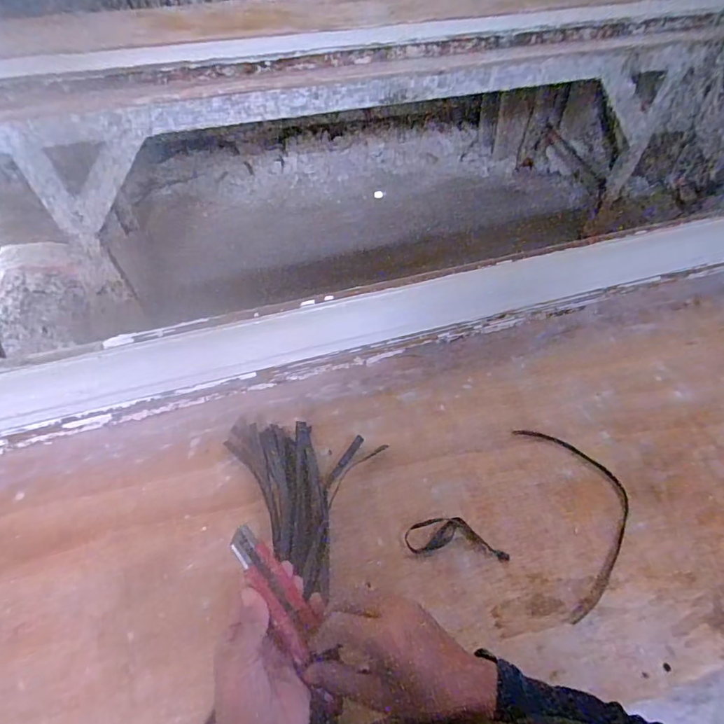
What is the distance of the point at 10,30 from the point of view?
1461 mm

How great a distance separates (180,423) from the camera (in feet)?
2.134

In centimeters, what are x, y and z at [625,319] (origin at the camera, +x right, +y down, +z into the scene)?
(41.9, -6.7, 75.5)

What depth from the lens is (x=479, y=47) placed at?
1.395 metres

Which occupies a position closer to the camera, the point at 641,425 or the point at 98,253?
the point at 641,425

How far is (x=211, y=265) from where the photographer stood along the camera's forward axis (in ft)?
6.940

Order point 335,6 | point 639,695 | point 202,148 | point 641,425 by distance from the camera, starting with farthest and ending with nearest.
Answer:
point 202,148 → point 335,6 → point 641,425 → point 639,695

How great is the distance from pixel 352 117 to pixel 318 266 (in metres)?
0.951

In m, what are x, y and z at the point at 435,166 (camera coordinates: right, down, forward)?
(0.416, -1.098, 2.677)

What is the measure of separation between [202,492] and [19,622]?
216 mm

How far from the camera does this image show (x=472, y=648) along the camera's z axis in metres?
0.496

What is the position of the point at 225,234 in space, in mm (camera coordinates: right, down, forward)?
(-636, -594, 2210)

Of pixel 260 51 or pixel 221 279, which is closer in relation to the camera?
pixel 260 51

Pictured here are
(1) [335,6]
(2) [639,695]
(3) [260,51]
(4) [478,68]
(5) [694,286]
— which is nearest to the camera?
(2) [639,695]

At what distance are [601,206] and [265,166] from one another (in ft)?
5.354

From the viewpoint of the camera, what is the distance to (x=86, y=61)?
1174 millimetres

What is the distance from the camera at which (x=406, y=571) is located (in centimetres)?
53.7

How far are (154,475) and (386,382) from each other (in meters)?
0.331

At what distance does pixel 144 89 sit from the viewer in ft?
3.867

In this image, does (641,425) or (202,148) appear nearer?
(641,425)

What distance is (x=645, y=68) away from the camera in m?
1.598

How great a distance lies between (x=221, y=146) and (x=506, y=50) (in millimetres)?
1554

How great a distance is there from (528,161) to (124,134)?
6.949ft
